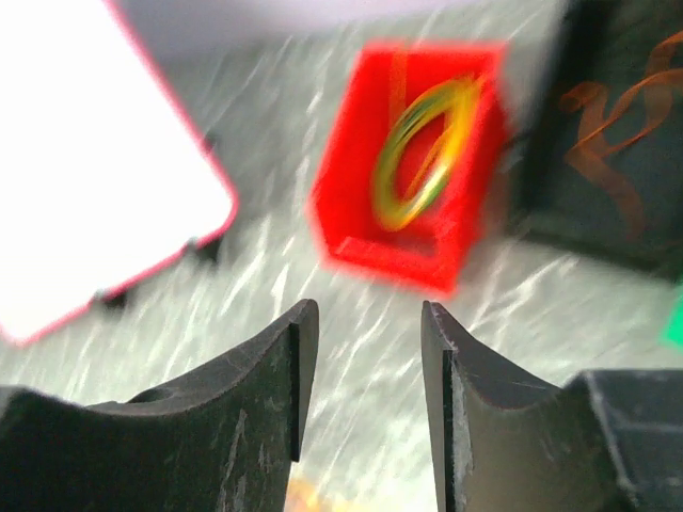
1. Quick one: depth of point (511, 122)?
About 37.1 cm.
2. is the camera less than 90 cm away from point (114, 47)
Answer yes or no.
Yes.
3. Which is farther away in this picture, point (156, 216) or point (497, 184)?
Point (156, 216).
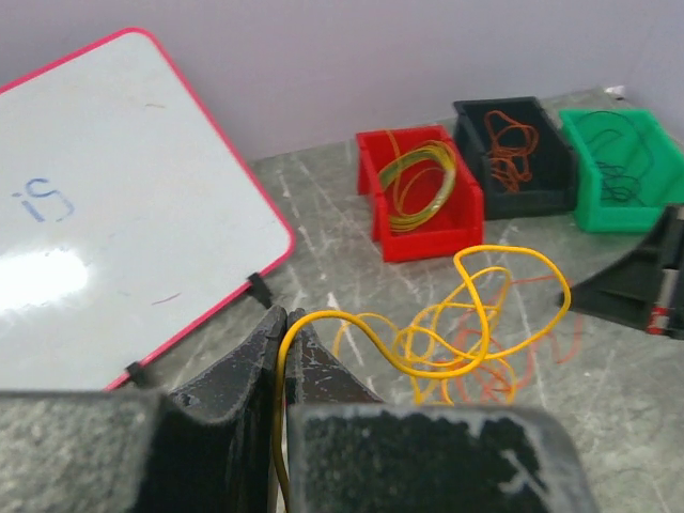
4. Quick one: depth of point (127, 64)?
About 46.8 cm.
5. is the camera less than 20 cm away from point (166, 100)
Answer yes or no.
No.
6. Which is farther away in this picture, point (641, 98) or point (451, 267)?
Point (641, 98).
